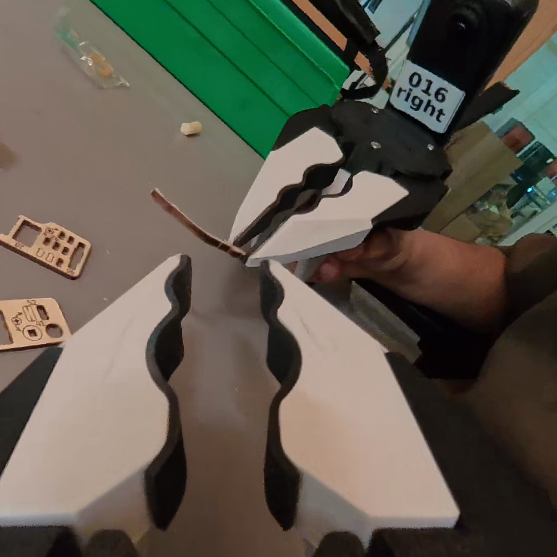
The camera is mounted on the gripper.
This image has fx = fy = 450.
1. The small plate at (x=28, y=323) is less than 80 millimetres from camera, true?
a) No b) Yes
a
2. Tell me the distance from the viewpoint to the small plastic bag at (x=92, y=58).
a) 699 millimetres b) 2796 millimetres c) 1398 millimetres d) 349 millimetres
d
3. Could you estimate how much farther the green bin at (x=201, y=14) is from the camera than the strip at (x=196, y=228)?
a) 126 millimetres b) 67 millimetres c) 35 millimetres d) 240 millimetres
d
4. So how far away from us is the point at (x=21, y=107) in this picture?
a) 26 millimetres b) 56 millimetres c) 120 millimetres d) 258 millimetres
d
